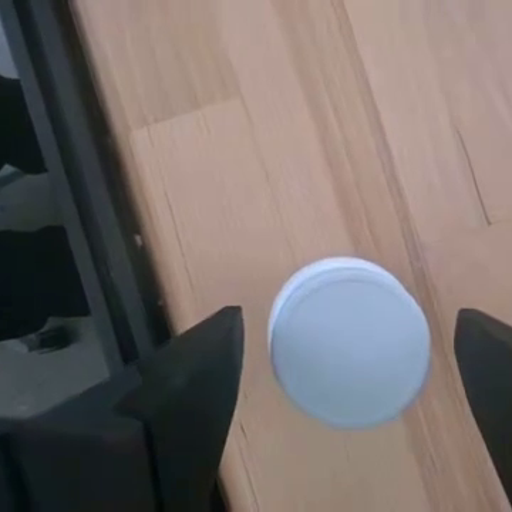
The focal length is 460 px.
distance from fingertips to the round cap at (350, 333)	1 centimeter.
